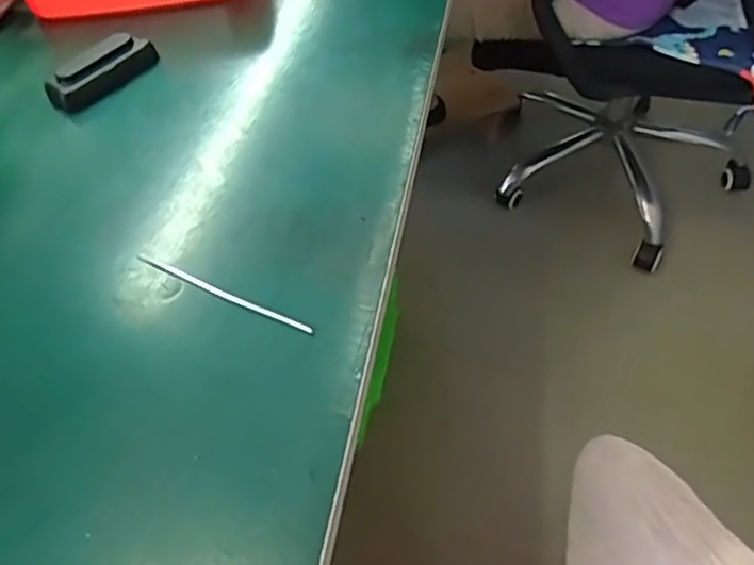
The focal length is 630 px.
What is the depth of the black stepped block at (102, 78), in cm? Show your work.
Opposite edges: (50, 102), (151, 42)
Actual span ≈ 11.4 cm
Span in the image = √((151 - 50)² + (102 - 42)²) = 117 px
Depth = focal length · actual span / span in the image = 630 · 11.4 / 117 = 61.4 cm
